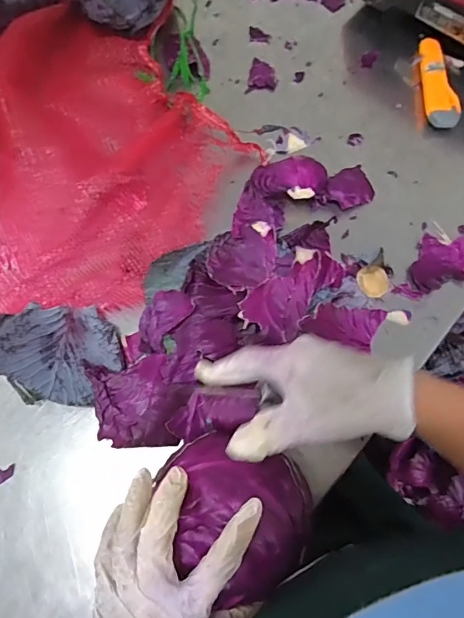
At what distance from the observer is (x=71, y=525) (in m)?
0.410

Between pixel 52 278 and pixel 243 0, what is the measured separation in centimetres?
46.9

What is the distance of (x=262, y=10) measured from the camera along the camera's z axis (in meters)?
0.616

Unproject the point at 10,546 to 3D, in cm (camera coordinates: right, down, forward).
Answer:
(-21.3, 22.9, 40.3)

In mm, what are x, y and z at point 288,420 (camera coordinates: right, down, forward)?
(39, 78, 299)

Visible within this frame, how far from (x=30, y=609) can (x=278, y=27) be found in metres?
0.739

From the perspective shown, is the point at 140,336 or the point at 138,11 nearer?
the point at 140,336

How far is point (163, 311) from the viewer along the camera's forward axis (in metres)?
0.465

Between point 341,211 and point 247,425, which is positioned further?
point 341,211

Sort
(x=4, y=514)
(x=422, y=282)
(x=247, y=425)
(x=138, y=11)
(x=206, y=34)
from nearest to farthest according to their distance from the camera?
(x=247, y=425), (x=4, y=514), (x=422, y=282), (x=138, y=11), (x=206, y=34)

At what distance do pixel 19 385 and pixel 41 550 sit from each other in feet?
0.526

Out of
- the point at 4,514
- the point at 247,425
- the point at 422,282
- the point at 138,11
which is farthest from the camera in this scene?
the point at 138,11

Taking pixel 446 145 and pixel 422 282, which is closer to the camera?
pixel 422 282

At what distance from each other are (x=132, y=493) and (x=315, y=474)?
0.207 meters

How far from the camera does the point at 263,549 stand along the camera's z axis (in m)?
0.286

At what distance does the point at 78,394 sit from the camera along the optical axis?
44.3 cm

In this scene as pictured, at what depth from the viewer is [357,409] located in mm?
295

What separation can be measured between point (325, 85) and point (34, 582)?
654mm

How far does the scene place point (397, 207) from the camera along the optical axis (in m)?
0.527

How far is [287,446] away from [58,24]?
1.883ft

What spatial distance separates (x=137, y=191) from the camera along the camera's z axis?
1.706 ft

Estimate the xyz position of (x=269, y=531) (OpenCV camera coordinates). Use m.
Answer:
(0.025, 0.152, 0.290)

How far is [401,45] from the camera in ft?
2.025
